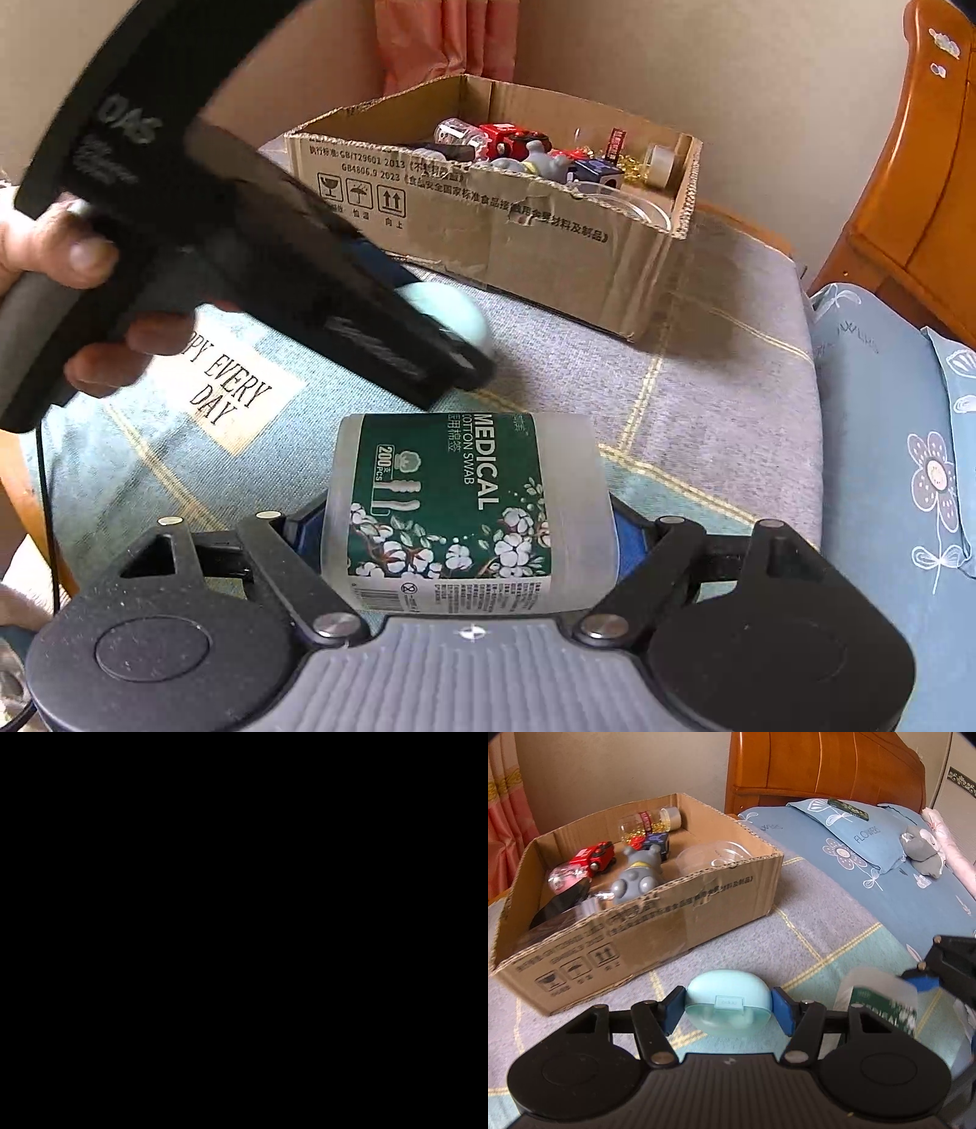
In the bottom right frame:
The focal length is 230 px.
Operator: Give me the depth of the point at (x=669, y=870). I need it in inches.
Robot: Looking through the camera, the point at (x=669, y=870) is about 9.7 in away.
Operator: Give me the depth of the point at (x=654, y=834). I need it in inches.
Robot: Looking through the camera, the point at (x=654, y=834) is about 10.3 in away.
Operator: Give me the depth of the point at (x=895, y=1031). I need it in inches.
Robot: Looking through the camera, the point at (x=895, y=1031) is about 2.5 in away.
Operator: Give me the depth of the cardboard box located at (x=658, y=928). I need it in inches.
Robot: Looking through the camera, the cardboard box located at (x=658, y=928) is about 6.2 in away.
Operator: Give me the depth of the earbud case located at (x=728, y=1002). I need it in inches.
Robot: Looking through the camera, the earbud case located at (x=728, y=1002) is about 5.2 in away.
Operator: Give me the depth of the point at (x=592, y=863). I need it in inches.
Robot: Looking through the camera, the point at (x=592, y=863) is about 8.8 in away.
